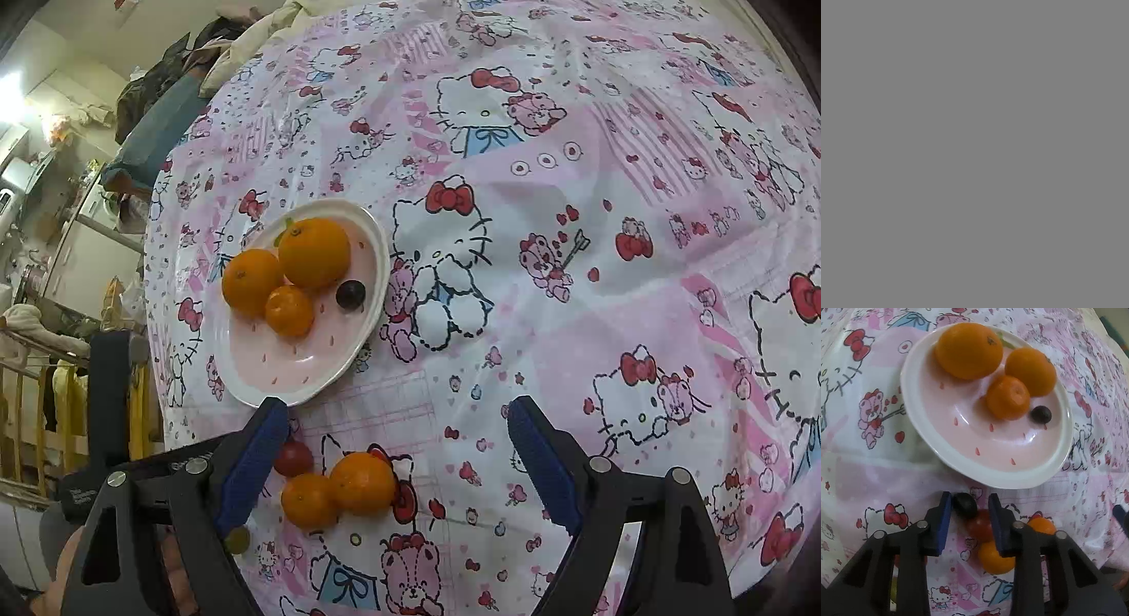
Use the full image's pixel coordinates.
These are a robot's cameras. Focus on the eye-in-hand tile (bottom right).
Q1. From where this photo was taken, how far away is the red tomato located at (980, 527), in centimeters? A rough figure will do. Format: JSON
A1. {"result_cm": 12}

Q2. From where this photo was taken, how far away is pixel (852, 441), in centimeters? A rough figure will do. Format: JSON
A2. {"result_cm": 9}

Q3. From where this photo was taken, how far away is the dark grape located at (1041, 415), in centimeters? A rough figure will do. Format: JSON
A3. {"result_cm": 15}

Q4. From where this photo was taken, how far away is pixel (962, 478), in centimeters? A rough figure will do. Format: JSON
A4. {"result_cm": 13}

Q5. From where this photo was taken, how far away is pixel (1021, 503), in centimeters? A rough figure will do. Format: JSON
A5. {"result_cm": 15}

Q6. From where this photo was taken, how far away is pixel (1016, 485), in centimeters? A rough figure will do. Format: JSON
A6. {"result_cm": 11}

